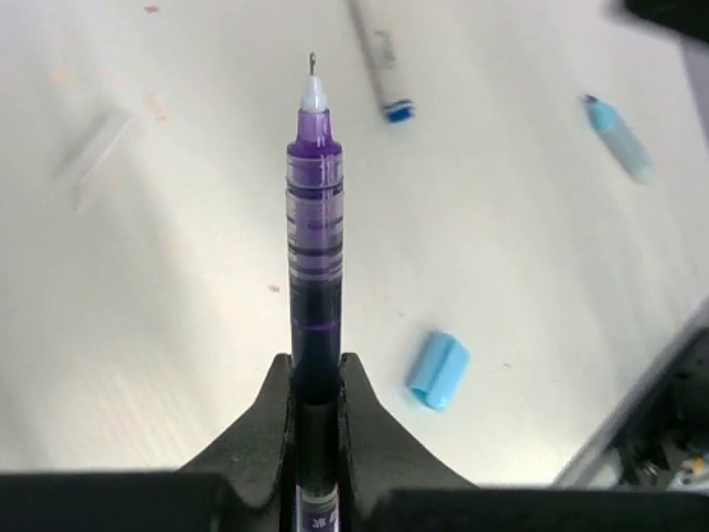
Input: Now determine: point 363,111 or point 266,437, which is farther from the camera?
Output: point 363,111
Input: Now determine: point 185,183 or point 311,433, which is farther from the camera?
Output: point 185,183
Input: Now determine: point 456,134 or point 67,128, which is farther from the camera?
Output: point 456,134
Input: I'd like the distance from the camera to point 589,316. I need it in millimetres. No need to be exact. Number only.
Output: 455
